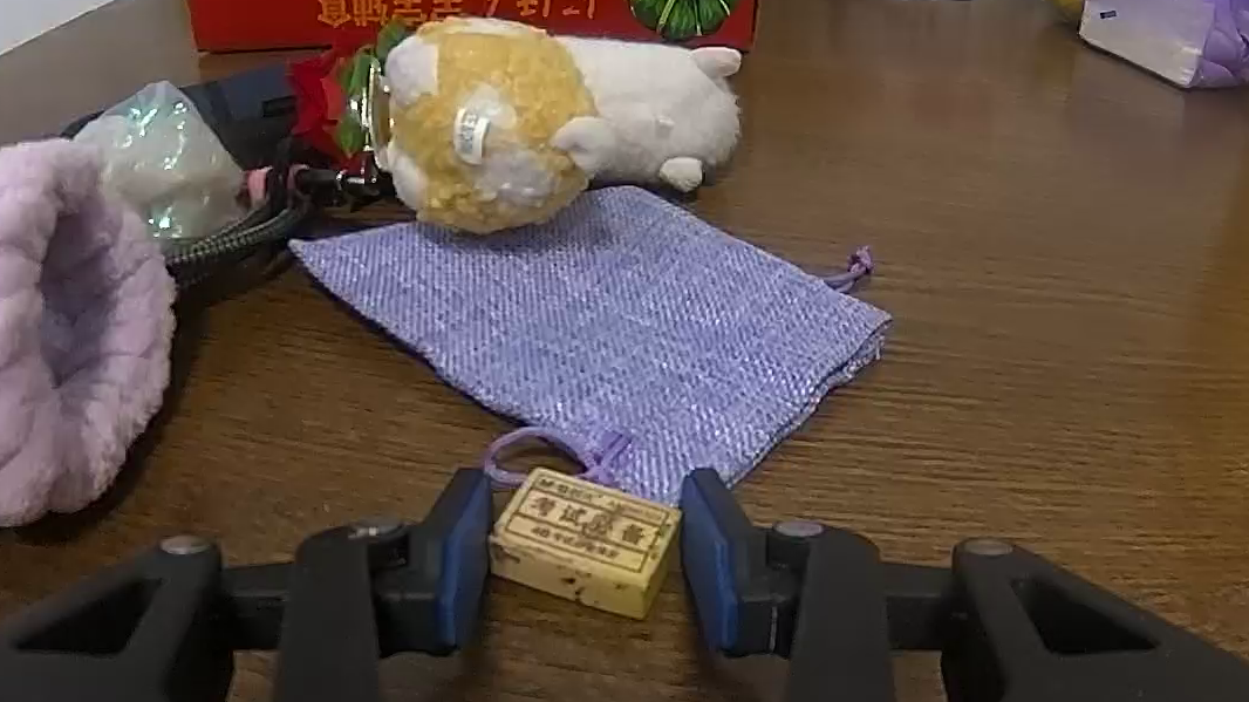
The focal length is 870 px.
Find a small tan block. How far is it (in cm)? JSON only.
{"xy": [586, 553], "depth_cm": 15.2}
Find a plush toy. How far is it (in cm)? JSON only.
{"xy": [492, 123], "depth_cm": 21.2}
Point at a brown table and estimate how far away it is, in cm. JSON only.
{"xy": [1113, 354], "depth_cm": 21.9}
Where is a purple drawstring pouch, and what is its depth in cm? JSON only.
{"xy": [598, 317], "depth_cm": 22.2}
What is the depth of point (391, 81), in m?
0.23
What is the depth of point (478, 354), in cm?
20.9
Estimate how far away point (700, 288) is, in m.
0.23
